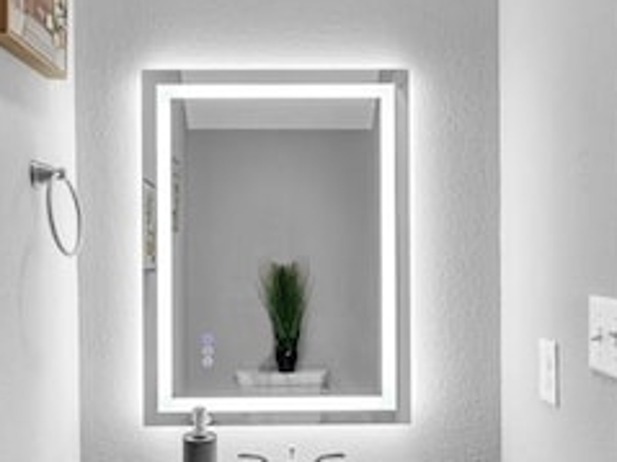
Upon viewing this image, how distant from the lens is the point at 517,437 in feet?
6.13

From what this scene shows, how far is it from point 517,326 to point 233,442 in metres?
0.67

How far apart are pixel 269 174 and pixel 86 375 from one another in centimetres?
60

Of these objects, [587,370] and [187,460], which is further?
[187,460]

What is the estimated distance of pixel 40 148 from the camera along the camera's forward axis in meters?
1.67

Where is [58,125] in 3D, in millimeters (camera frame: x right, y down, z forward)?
(-506, -214, 1804)

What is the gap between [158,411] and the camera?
1964 millimetres

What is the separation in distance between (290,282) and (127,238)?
0.37m

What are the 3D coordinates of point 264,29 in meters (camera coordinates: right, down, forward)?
(-0.10, -0.44, 1.97)

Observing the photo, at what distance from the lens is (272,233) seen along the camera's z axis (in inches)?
78.7

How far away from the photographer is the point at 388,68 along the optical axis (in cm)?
197

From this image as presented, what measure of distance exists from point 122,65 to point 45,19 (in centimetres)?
38

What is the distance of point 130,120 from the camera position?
1.97 m

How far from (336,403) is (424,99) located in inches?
27.4

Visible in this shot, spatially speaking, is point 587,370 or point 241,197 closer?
point 587,370

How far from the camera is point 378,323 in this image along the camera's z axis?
6.52 feet

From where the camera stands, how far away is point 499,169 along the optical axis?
77.9 inches

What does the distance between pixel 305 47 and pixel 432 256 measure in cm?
54

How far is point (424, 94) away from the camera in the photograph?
1.99 metres

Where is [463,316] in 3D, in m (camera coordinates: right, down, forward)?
(0.34, 0.19, 1.98)
